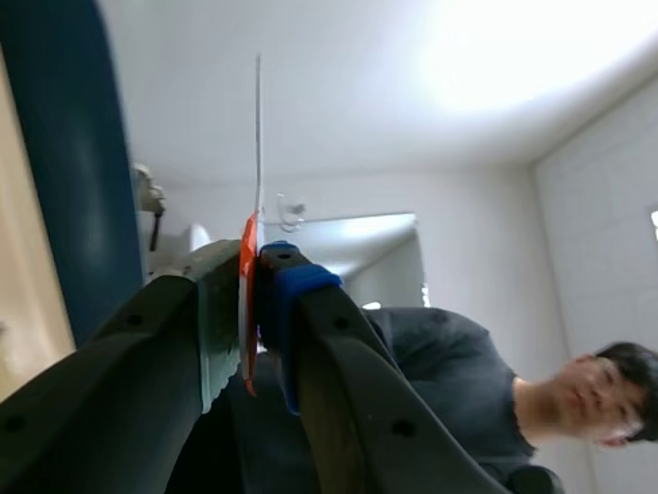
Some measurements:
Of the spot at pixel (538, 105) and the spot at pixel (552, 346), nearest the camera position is the spot at pixel (538, 105).
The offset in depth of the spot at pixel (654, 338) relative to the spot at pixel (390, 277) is -92 cm.
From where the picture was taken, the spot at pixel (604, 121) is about 237 cm away.
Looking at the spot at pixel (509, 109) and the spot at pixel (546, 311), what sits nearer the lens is the spot at pixel (509, 109).
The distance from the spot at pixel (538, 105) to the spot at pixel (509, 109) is 12 cm.
